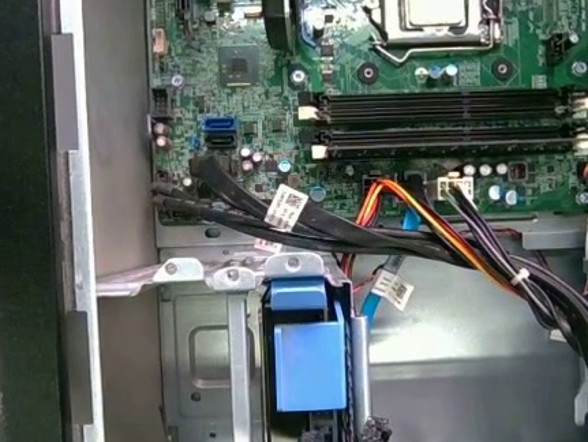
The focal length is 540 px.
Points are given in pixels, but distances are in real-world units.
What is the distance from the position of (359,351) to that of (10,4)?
0.139 metres

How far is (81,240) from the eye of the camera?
150 millimetres

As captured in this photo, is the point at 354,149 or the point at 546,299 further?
the point at 354,149

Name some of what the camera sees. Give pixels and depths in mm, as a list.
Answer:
- drive cage (202, 375): 314 mm

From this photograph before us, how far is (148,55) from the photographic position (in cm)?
30.4

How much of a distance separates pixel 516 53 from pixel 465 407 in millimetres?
206

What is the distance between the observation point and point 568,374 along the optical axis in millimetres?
314

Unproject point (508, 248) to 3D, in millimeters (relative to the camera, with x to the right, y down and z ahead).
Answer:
(124, 16, 308)

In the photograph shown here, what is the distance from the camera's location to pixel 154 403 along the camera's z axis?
28.7 centimetres

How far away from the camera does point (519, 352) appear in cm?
31.5

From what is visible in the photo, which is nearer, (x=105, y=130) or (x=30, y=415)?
(x=30, y=415)

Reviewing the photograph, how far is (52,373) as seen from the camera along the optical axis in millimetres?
144

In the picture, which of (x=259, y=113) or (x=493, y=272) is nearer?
(x=493, y=272)

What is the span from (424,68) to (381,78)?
0.025 meters

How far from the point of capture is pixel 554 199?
0.299 metres

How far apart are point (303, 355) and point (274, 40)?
164 mm

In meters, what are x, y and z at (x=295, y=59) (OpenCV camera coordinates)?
(0.001, -0.089, 0.301)

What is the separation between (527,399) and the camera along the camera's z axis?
0.314 meters
